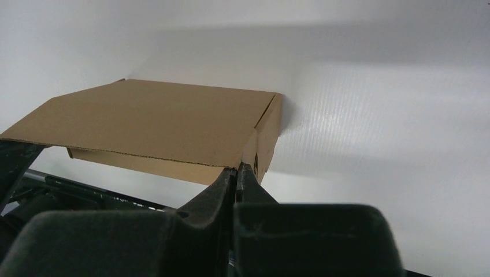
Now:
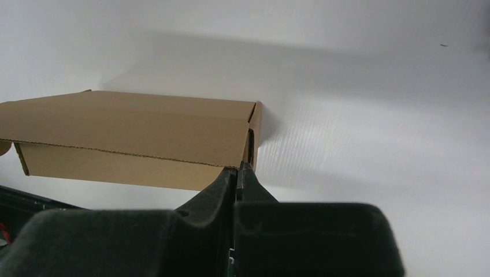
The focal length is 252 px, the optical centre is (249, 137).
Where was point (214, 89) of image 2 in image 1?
[232, 81]
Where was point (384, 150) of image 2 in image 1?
[420, 130]
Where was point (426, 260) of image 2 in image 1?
[475, 243]
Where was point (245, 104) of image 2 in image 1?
[263, 98]
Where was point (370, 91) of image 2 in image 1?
[400, 67]
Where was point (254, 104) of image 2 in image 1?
[272, 97]
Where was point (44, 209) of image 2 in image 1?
[102, 198]
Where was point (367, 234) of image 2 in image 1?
on the gripper
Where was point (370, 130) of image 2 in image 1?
[402, 110]
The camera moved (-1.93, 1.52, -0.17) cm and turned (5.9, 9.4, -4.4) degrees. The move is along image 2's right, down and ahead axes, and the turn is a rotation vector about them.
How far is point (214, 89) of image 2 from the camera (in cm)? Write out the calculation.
In image 1: (232, 81)
Lens distortion: small
Corrected for the turn = (232, 81) rotated by (-5.9, -9.4, 4.4) degrees = (194, 104)
Disparity in x = 194 - 214 = -20 px
Pixels from centre = 194 - 249 = -55 px
Depth = (focal length · move right - pixels from centre · move ahead) / disparity = (252 · (-1.93) - (-55) · (-0.17)) / (-20) = (-486.36 - 9.35) / (-20) = -495.71 / (-20) = 24.8 cm
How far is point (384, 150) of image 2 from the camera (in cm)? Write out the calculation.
In image 1: (420, 130)
Lens distortion: small
Corrected for the turn = (420, 130) rotated by (-5.9, -9.4, 4.4) degrees = (365, 166)
Disparity in x = 365 - 384 = -19 px
Pixels from centre = 365 - 249 = 116 px
Depth = (focal length · move right - pixels from centre · move ahead) / disparity = (252 · (-1.93) - 116 · (-0.17)) / (-19) = (-486.36 - (-19.72)) / (-19) = -466.64 / (-19) = 24.6 cm
